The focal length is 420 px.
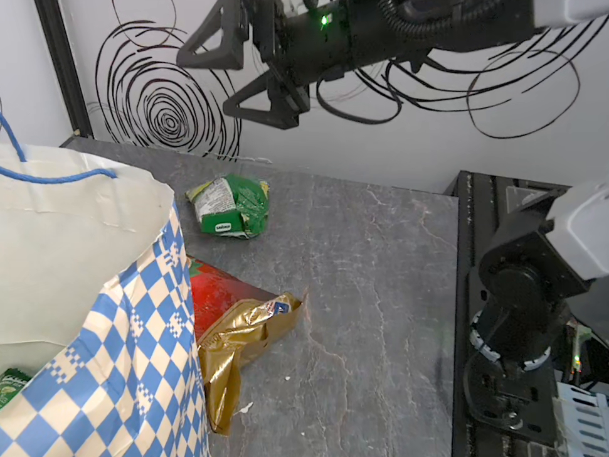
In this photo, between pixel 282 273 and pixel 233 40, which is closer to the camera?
pixel 233 40

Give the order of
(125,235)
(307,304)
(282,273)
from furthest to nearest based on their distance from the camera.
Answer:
(282,273) > (307,304) > (125,235)

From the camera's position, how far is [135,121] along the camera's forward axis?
82.6cm

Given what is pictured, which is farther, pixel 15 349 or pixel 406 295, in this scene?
pixel 406 295

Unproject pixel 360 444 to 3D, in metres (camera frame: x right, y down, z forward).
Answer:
(0.049, 0.190, 0.406)

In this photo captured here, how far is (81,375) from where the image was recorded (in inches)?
5.80

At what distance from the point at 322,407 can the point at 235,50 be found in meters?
0.33

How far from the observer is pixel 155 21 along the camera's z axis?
70.3cm

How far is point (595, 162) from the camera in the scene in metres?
0.70

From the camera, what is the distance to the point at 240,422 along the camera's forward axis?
0.41 metres

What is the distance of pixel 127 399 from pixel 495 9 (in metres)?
0.34

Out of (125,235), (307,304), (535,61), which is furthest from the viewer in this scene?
(535,61)

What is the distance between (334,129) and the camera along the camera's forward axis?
2.453 ft

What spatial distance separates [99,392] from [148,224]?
0.428 feet

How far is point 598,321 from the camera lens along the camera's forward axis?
546 millimetres

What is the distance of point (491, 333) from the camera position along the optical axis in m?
0.47

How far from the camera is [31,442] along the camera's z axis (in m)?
0.13

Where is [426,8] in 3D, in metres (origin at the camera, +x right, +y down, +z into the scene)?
(0.087, -0.156, 0.369)

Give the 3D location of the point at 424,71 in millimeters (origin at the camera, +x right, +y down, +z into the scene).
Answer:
(158, -203, 672)

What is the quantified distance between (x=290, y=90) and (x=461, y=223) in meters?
0.34

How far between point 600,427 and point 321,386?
0.811ft

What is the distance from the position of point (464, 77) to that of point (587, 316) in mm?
323

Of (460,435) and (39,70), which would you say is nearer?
(460,435)
